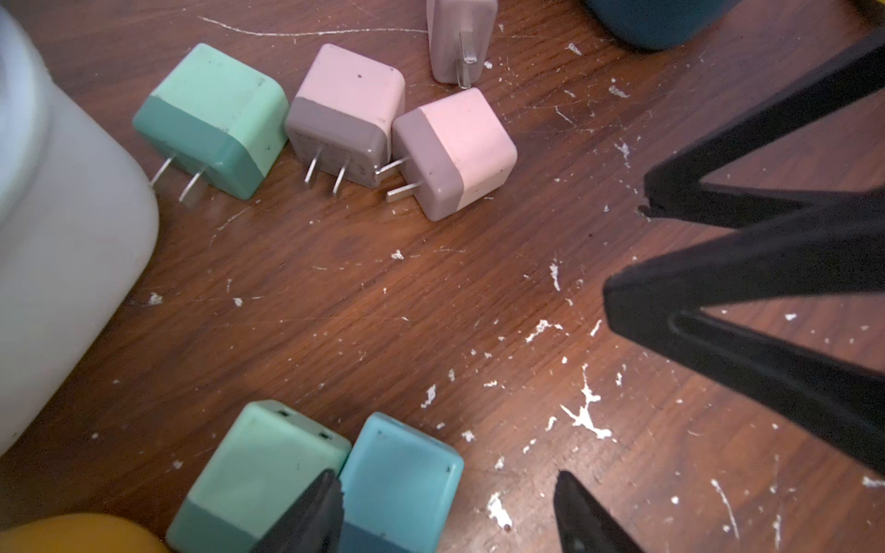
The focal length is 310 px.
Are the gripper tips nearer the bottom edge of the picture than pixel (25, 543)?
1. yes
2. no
2
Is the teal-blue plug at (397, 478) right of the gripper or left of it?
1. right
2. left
2
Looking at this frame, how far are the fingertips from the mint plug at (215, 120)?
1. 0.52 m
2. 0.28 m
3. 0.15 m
3
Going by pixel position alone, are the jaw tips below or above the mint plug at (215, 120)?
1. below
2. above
1
